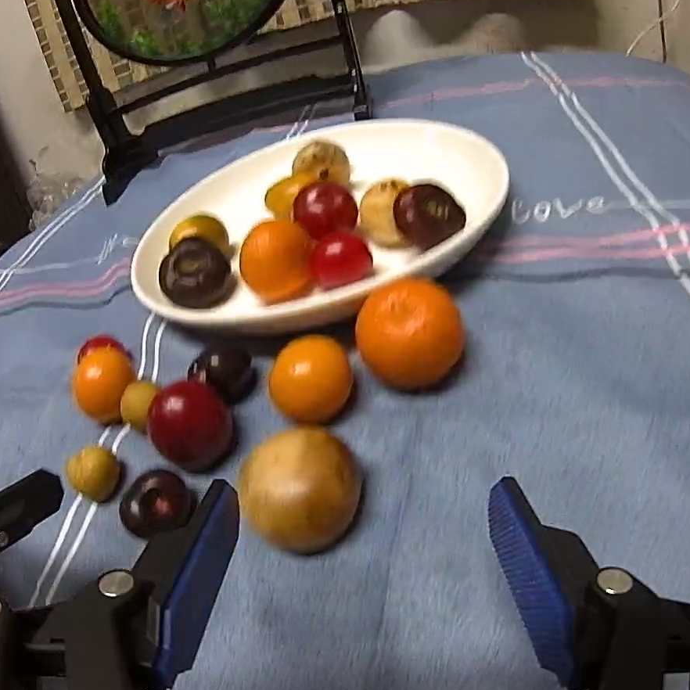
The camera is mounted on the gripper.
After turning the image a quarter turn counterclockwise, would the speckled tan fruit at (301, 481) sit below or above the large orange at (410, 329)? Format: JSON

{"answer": "below"}

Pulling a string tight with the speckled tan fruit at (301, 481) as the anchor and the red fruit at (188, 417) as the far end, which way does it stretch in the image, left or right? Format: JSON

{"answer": "left"}

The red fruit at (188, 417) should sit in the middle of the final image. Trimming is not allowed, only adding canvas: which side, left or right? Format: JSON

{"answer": "left"}

